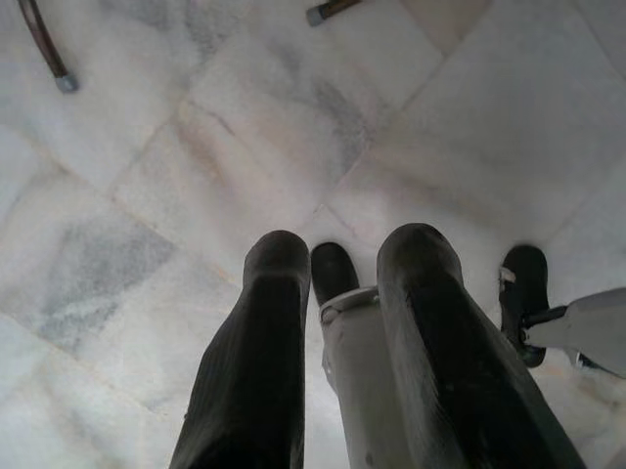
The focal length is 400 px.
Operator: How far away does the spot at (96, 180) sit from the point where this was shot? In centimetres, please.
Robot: 61.6 centimeters.
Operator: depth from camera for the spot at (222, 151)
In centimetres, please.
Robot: 61.5 centimeters.
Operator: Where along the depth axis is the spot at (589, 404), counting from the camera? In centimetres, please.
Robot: 63.6 centimeters.
